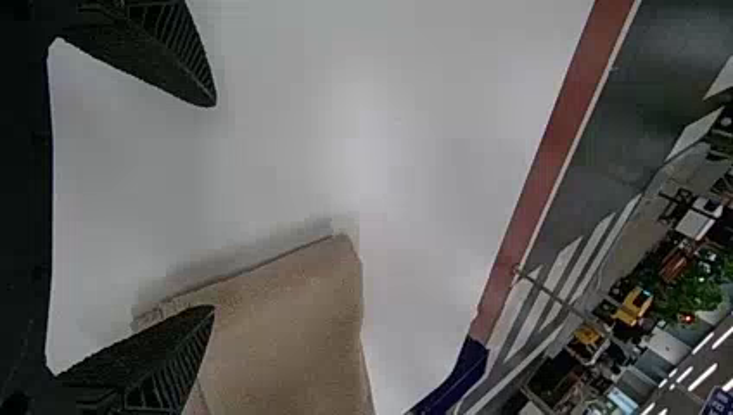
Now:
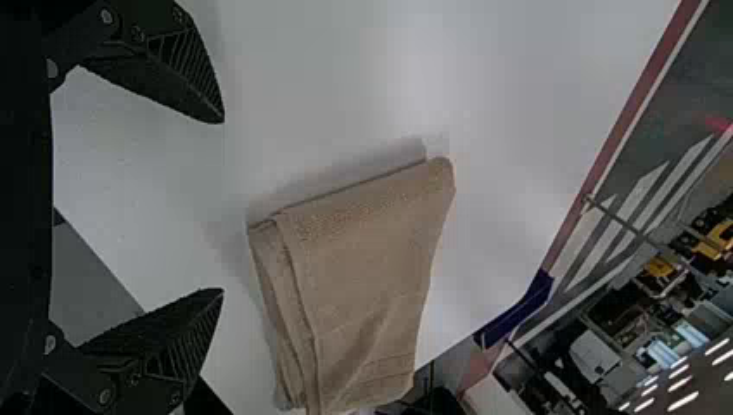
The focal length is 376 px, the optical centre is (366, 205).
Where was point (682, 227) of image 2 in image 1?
[601, 295]
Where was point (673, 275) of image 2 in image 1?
[600, 342]
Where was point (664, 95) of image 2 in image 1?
[572, 178]
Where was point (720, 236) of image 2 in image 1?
[633, 303]
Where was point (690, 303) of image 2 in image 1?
[617, 369]
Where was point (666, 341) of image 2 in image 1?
[601, 409]
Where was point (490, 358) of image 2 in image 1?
out of view
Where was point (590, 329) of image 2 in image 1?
[531, 400]
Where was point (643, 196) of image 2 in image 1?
[565, 267]
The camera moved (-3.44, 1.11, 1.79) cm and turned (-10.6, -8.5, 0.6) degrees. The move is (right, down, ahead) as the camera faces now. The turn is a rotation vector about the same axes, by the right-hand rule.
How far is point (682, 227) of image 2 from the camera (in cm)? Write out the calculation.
Match in image 1: (601, 295)
Lens distortion: small
With the camera's turn undone = (601, 295) rotated by (10.6, 8.5, -0.6) degrees = (680, 227)
Parallax in x = 680 - 682 = -2 px, too small to triangulate
Depth by eye: about 673.0 cm
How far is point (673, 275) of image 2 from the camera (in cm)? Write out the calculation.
Match in image 1: (600, 342)
Lens distortion: small
With the camera's turn undone = (600, 342) rotated by (10.6, 8.5, -0.6) degrees = (672, 275)
Parallax in x = 672 - 673 = -1 px, too small to triangulate
Depth by eye: about 666.2 cm
